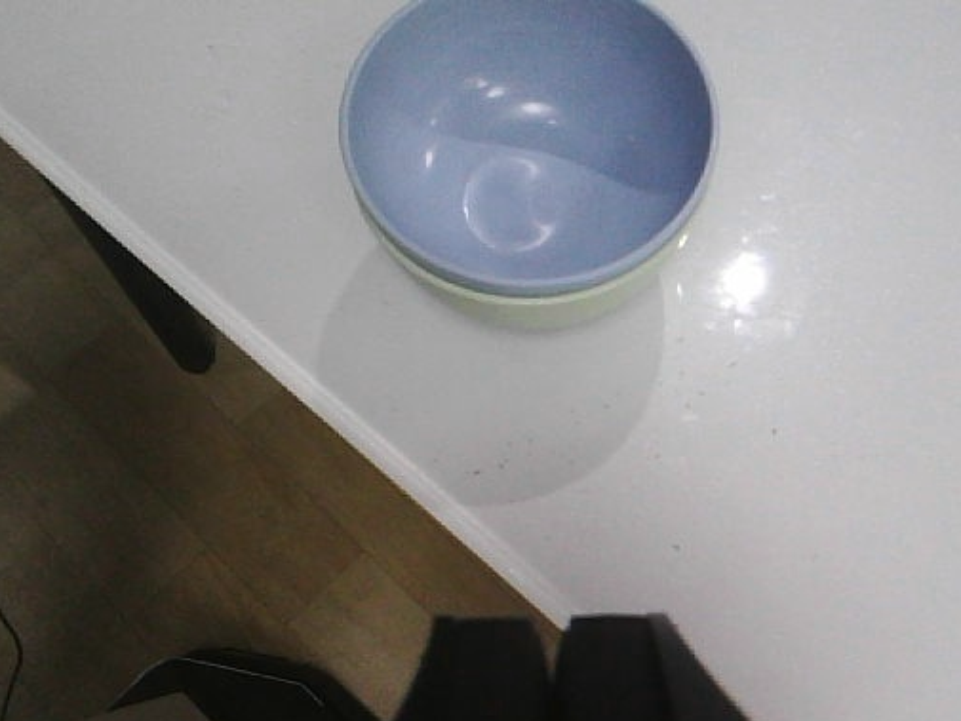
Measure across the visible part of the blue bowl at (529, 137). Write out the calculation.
Real size ≈ 13.0 cm
Edges: (343, 149), (710, 149)
Size in pixels = 710 − 343 = 367 px
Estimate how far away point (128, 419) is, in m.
1.231
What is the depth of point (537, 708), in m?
0.094
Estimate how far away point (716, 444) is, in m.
0.361
